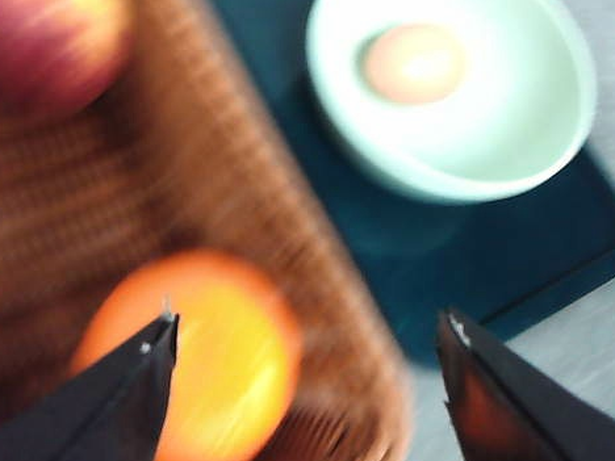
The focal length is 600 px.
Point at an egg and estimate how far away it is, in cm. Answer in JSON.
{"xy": [415, 62], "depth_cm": 33.1}
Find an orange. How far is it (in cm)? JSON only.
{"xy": [234, 380], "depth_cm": 19.8}
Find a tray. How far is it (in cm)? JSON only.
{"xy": [521, 258], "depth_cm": 32.1}
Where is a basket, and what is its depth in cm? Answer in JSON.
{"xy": [15, 219], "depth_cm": 25.5}
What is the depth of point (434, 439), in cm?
27.8
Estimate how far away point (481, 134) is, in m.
0.33
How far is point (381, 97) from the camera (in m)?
0.33
